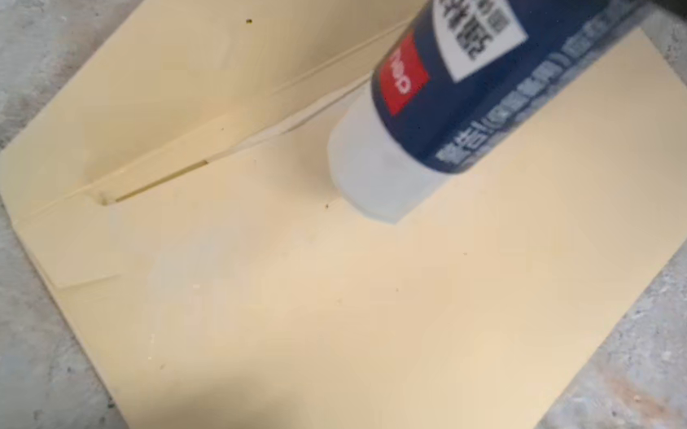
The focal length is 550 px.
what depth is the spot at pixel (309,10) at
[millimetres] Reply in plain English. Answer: The camera is separated from the spot at pixel (309,10) by 156 mm.
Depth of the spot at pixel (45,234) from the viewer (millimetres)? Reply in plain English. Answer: Seen from the camera, the spot at pixel (45,234) lies at a depth of 123 mm.
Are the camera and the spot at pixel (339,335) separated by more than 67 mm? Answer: yes
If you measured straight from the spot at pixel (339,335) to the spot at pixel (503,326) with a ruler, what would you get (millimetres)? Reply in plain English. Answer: The actual distance between the spot at pixel (339,335) and the spot at pixel (503,326) is close to 48 mm.
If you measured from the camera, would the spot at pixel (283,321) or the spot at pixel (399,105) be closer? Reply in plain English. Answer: In this photo, of the spot at pixel (283,321) and the spot at pixel (399,105), the one closer to the camera is the spot at pixel (399,105).
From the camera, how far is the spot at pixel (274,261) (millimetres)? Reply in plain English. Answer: In this image, the depth of the spot at pixel (274,261) is roughly 137 mm.
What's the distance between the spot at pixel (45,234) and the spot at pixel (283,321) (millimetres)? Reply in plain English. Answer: From the spot at pixel (45,234) to the spot at pixel (283,321) it is 57 mm.
